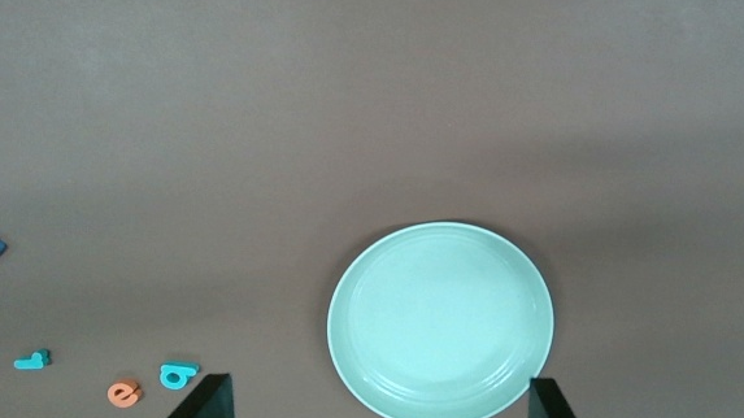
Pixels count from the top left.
**the blue plate, width
I need it in cm. Number only.**
19.8

**How much distance separates the camera from the blue plate in cm? Number only.**
45.6

